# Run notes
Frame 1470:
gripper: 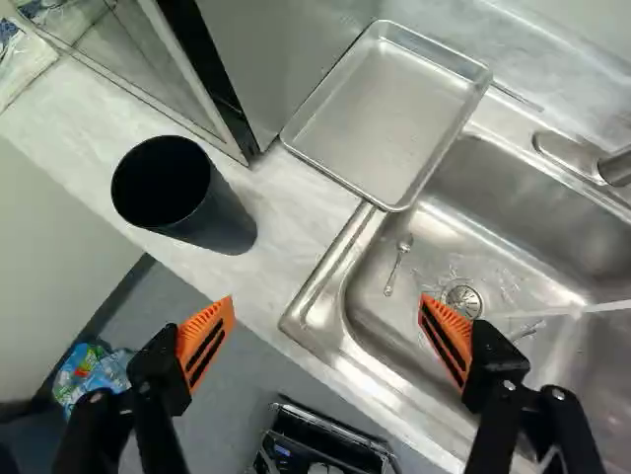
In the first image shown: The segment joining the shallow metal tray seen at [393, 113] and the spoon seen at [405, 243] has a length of 0.285 meters.
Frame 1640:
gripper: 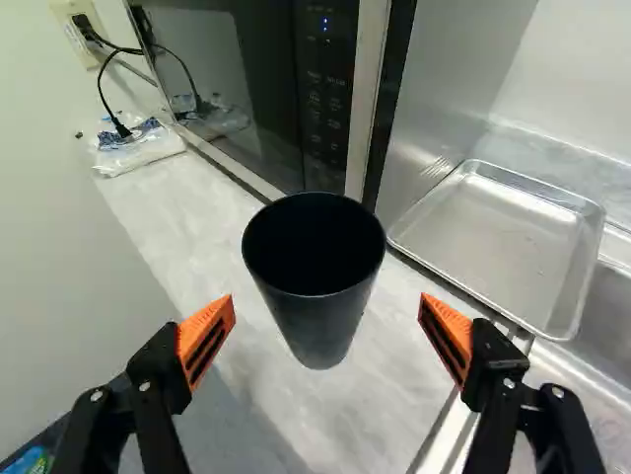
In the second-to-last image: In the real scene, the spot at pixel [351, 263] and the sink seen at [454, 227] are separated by 0.356 meters, point to point.
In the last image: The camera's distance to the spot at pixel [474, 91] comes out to 0.307 meters.
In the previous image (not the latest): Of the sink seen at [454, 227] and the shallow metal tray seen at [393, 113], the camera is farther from the sink.
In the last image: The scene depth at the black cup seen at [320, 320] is 0.142 meters.
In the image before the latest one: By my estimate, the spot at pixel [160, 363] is 0.111 meters from the camera.
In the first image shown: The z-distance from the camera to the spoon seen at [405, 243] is 0.568 meters.
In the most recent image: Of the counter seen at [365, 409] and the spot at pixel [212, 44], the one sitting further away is the spot at pixel [212, 44].
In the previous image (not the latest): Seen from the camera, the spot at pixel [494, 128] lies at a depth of 0.408 meters.
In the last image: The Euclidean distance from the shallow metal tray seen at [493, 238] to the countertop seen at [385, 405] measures 0.305 meters.
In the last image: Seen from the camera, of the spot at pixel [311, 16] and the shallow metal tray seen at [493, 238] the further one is the shallow metal tray seen at [493, 238].
